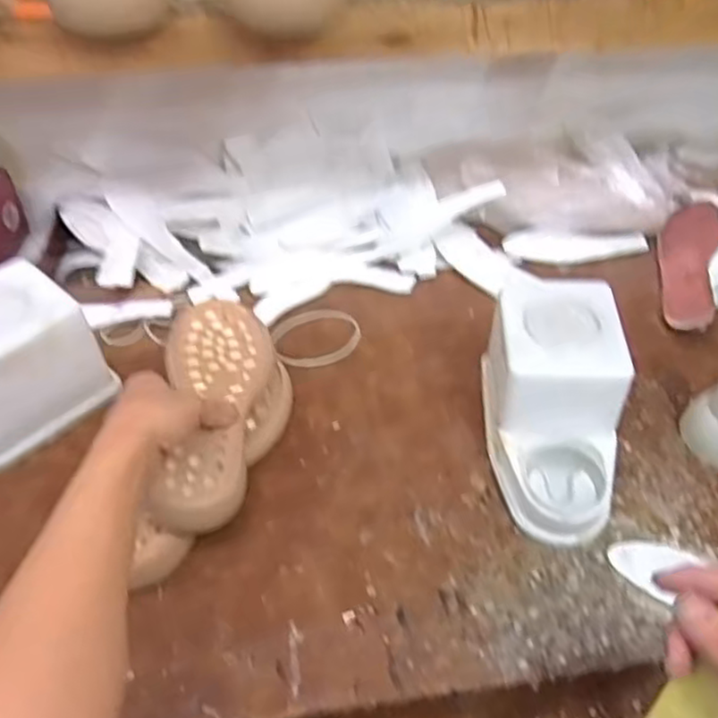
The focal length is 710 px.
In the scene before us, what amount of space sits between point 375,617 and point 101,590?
0.707 ft

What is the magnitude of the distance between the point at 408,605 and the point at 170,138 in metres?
0.581

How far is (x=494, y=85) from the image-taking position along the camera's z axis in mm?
824

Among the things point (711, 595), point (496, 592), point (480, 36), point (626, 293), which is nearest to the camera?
point (711, 595)

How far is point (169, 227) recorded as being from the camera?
808 mm

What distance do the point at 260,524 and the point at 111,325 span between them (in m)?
0.292

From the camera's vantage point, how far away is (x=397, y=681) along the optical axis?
510 millimetres

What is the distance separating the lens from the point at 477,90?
832 millimetres

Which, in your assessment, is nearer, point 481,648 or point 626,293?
point 481,648

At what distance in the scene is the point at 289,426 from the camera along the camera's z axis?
0.658 m

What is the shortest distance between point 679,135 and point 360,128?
425 millimetres

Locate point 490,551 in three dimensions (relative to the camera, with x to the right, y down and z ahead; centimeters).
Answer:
(10.6, 15.4, 56.7)

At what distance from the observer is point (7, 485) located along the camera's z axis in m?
0.657

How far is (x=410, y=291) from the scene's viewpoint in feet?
2.540

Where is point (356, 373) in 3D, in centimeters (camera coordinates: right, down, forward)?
(-0.2, 1.3, 69.5)

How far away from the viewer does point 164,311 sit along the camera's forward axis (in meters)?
0.755

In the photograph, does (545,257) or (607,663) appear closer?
(607,663)

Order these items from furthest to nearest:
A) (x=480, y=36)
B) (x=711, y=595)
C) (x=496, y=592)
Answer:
(x=496, y=592), (x=480, y=36), (x=711, y=595)

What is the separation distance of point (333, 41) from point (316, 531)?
37.9cm

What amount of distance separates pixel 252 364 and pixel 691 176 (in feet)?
1.940

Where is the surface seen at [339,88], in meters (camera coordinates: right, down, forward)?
(-0.022, -0.317, 0.815)

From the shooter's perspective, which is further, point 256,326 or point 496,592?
point 256,326

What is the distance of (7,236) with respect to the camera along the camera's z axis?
0.771m
